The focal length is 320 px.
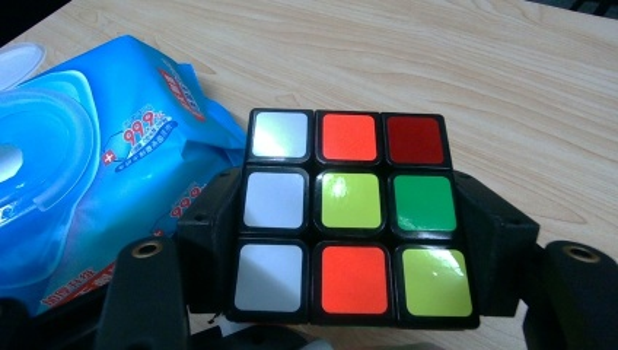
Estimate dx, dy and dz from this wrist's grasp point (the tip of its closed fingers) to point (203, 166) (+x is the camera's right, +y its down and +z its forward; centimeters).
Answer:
(-6.5, -1.1, 5.7)

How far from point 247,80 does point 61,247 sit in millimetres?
172

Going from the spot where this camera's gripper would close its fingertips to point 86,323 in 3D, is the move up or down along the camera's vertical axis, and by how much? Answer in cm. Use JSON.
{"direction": "down", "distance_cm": 2.5}

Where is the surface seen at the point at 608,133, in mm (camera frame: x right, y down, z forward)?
(191, -26, 201)

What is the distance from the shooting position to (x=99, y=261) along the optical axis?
0.155 metres

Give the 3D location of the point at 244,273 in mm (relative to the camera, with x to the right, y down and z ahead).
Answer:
(-13, 20, 65)

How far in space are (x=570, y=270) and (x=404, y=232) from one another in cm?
3.0

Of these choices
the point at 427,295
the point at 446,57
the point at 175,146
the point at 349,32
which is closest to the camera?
the point at 427,295

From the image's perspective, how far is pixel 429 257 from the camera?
0.066 meters

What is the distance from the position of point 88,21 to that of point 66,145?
24.8cm

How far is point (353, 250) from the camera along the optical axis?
0.066m

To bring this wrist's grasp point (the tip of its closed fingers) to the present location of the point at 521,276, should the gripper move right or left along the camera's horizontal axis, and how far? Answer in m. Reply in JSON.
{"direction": "right", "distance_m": 0.035}

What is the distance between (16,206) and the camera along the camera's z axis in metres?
0.149

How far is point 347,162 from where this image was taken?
0.074m

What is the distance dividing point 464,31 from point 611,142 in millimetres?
133

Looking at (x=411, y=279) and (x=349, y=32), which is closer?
(x=411, y=279)

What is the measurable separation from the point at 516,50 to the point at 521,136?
0.085m

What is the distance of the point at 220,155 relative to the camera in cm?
17.7

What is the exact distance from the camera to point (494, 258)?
2.42 inches

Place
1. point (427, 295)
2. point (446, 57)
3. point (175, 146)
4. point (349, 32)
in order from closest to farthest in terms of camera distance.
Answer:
point (427, 295), point (175, 146), point (446, 57), point (349, 32)

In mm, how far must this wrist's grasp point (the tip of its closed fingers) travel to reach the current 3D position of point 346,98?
143

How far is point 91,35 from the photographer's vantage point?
318 millimetres

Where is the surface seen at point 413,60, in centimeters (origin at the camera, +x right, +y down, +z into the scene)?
(8.3, -9.1, 25.1)

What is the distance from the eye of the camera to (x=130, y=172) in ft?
0.504

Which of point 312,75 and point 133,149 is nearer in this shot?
point 133,149

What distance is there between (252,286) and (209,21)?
31.1cm

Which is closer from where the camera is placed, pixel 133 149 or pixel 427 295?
pixel 427 295
